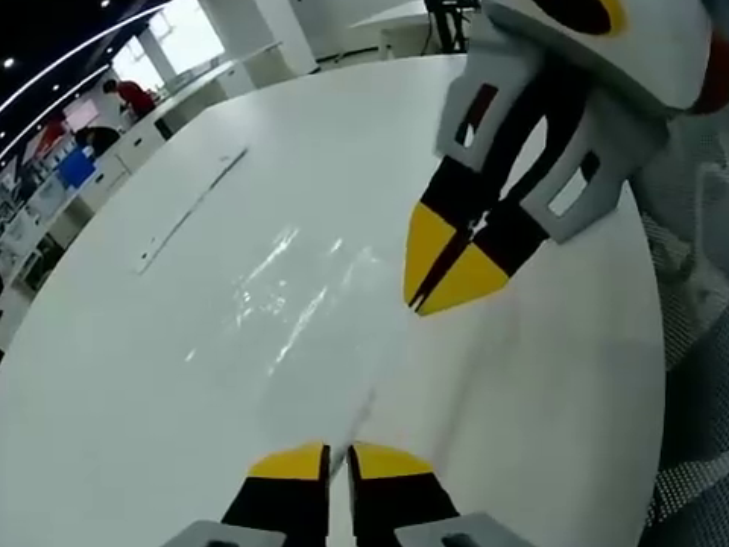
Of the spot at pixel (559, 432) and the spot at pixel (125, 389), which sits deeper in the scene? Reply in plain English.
For the spot at pixel (559, 432) versus the spot at pixel (125, 389), the deeper object is the spot at pixel (125, 389).
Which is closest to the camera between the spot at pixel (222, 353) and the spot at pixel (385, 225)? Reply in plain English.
Out of the spot at pixel (222, 353) and the spot at pixel (385, 225), closest to the camera is the spot at pixel (222, 353).
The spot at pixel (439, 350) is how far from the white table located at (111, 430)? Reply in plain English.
The distance from the white table located at (111, 430) to the spot at pixel (439, 350) is 32.4 cm.
